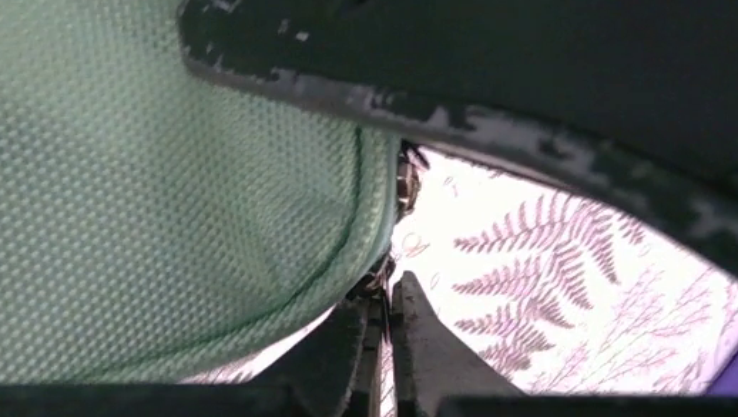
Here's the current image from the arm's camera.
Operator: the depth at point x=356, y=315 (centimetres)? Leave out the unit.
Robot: 11.0
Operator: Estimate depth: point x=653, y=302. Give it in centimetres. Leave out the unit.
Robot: 30.2
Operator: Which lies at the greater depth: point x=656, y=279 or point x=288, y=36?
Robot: point x=656, y=279
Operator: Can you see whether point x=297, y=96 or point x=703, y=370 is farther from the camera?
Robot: point x=703, y=370
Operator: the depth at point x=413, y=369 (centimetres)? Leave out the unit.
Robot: 8.5
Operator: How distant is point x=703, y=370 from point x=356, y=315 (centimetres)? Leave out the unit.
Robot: 31.5
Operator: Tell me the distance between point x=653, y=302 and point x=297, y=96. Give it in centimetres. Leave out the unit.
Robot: 28.0
